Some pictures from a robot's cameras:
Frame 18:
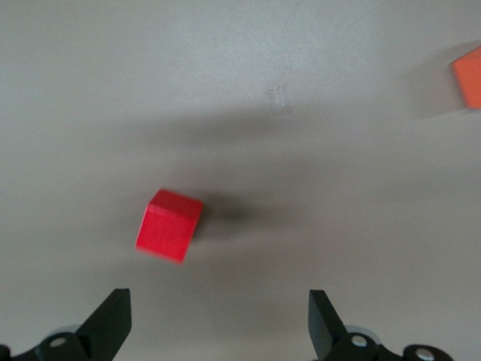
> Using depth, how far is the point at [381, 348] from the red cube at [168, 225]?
22.0 cm or so.
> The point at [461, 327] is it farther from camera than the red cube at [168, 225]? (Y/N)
Y.
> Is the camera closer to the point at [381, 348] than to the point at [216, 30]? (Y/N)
Y.
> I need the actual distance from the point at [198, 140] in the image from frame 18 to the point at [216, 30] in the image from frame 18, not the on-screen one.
Looks like 10.3 cm.
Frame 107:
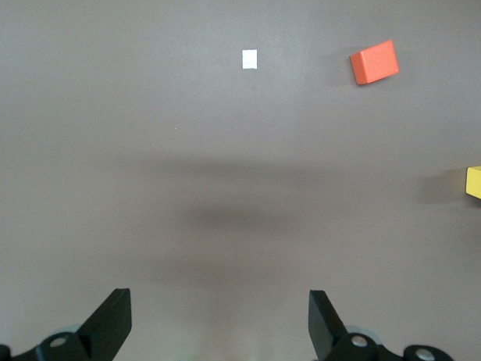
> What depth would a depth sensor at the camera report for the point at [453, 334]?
63.2 cm, roughly.
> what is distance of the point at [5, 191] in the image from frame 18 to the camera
Roughly 32.4 cm.
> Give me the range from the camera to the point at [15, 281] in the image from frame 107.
About 62.2 cm from the camera.
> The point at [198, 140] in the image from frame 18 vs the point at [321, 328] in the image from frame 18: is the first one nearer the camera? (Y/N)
N.
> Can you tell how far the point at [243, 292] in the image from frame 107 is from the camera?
Roughly 61.6 cm.
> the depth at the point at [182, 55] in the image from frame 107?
Looks like 49.9 cm.
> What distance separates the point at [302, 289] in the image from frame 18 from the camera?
Somewhere near 36.4 cm.
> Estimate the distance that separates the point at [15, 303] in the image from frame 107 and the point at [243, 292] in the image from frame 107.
Estimated: 48.5 cm.
